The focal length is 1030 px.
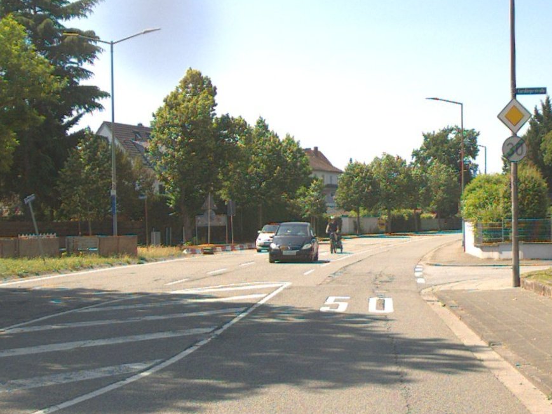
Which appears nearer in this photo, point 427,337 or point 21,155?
point 427,337

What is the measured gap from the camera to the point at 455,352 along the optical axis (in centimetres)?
1293

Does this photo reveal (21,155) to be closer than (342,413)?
No

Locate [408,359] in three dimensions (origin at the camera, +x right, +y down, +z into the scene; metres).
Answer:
(1.59, 1.75, 12.28)

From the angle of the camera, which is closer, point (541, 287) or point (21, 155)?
point (541, 287)

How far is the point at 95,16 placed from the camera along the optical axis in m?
64.3

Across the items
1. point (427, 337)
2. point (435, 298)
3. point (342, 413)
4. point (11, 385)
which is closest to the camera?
point (342, 413)

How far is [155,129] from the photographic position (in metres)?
68.8

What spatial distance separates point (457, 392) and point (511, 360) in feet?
7.97

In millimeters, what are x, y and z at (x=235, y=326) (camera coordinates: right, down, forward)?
(-638, 1815, 16480)

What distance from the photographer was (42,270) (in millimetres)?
32550

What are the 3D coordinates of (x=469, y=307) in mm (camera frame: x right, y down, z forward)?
(3660, 1822, 19227)

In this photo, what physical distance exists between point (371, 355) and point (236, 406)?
3820mm

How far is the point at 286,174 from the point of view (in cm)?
7824

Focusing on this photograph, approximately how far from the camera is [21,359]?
39.8ft

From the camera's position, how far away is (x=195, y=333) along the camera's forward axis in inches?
600

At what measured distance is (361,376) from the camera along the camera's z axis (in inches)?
425

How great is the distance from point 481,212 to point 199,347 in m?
31.4

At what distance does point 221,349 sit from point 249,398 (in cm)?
381

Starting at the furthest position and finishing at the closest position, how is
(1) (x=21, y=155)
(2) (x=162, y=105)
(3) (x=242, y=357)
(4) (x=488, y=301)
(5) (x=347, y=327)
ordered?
(2) (x=162, y=105)
(1) (x=21, y=155)
(4) (x=488, y=301)
(5) (x=347, y=327)
(3) (x=242, y=357)

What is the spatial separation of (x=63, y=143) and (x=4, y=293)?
1544 inches

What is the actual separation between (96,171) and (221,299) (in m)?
36.1

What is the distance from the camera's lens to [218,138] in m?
71.7
